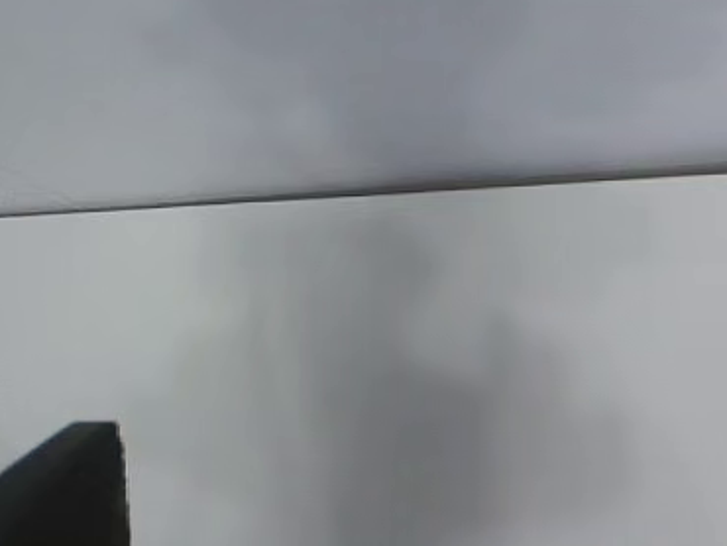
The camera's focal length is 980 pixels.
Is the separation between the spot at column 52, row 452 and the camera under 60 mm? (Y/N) N
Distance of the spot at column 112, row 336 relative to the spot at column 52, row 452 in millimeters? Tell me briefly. Somewhere around 375 mm.
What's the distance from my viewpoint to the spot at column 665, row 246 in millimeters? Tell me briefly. Roughly 395 mm.
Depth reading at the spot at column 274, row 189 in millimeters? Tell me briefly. 506 mm or so.
